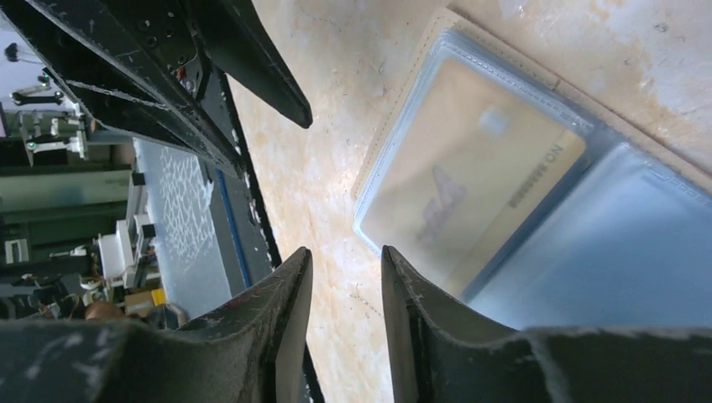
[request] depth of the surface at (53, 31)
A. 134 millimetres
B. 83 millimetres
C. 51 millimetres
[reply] A
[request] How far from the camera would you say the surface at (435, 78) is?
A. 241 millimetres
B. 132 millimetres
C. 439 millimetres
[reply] B
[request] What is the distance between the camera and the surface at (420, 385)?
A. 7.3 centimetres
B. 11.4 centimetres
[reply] A
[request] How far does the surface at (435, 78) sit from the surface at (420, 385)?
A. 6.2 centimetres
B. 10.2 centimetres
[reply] B
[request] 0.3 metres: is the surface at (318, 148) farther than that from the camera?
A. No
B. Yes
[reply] A
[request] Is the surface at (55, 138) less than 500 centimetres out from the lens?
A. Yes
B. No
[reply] A
